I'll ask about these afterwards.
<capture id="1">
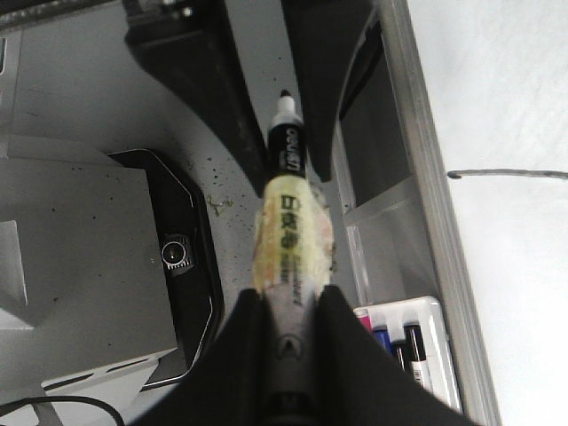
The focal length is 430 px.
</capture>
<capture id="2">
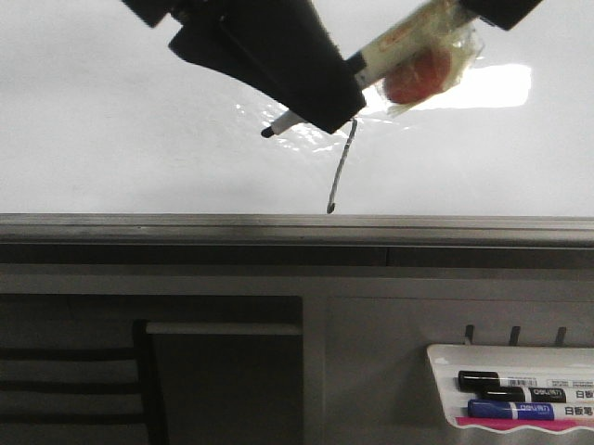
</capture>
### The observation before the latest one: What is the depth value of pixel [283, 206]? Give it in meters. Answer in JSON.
{"estimate_m": 0.130}

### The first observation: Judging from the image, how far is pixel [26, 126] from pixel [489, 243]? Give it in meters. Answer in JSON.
{"estimate_m": 1.196}

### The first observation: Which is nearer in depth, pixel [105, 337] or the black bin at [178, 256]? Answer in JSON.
{"estimate": "pixel [105, 337]"}

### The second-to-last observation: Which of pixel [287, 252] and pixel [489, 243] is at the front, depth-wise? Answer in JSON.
{"estimate": "pixel [287, 252]"}

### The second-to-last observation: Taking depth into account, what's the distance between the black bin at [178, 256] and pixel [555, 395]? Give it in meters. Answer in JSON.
{"estimate_m": 0.772}

